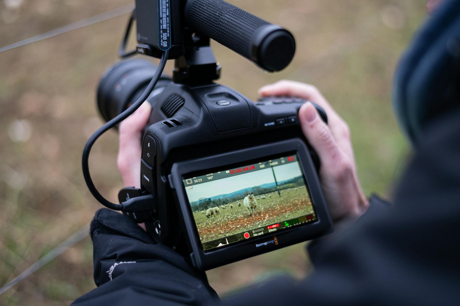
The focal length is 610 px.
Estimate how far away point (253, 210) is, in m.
0.49
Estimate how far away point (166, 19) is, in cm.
48.5
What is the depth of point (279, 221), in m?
0.49
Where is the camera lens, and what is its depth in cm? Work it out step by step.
Location: (125, 86)
Edges: (98, 104), (156, 67)
Size in pixels = √((156 − 98)² + (104 − 67)²) = 69 px
Actual size ≈ 7.0 cm
Depth = focal length × actual size / size in pixels = 610 × 7.0 / 69 = 61.9 cm
